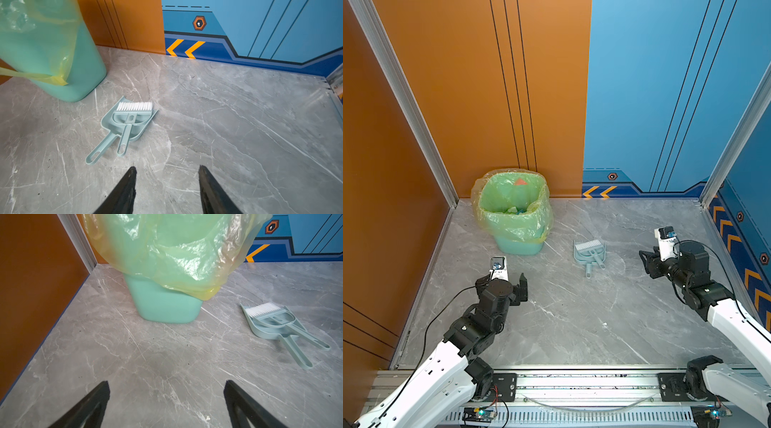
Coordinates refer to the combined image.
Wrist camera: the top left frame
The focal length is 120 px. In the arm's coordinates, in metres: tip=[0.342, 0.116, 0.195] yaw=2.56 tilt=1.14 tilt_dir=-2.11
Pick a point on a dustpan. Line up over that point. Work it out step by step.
Dustpan: at (111, 129)
Spot straight below the gripper: (173, 191)
Gap right in the picture: about -0.157 m
Gap up in the picture: about 0.128 m
Picture right, in the arm's axes = (cos(yaw), sin(yaw)) = (cos(2.56), sin(2.56)) = (-0.836, 0.549)
Picture up, in the arm's axes = (-sin(yaw), cos(yaw)) = (-0.549, -0.836)
Move = gap right * picture right + gap up * picture up = -0.157 * (-0.836, 0.549) + 0.128 * (-0.549, -0.836) = (0.061, -0.193) m
Goal = tip + move = (0.342, 0.116) + (0.061, -0.193) = (0.403, -0.077) m
Distance to move = sqrt(0.061^2 + (-0.193)^2) = 0.202 m
Lined up before moving (within 0.02 m)? 0.202 >= 0.02, so no
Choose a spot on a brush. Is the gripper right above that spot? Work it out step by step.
Brush: at (134, 107)
Spot straight below the gripper: (173, 191)
Gap right in the picture: about -0.109 m
Gap up in the picture: about 0.199 m
Picture right, in the arm's axes = (cos(yaw), sin(yaw)) = (cos(2.56), sin(2.56)) = (-0.836, 0.549)
Picture up, in the arm's axes = (-sin(yaw), cos(yaw)) = (-0.549, -0.836)
Move = gap right * picture right + gap up * picture up = -0.109 * (-0.836, 0.549) + 0.199 * (-0.549, -0.836) = (-0.018, -0.226) m
Goal = tip + move = (0.342, 0.116) + (-0.018, -0.226) = (0.324, -0.110) m
Distance to move = sqrt((-0.018)^2 + (-0.226)^2) = 0.227 m
Lined up (within 0.02 m)? 0.227 >= 0.02, so no
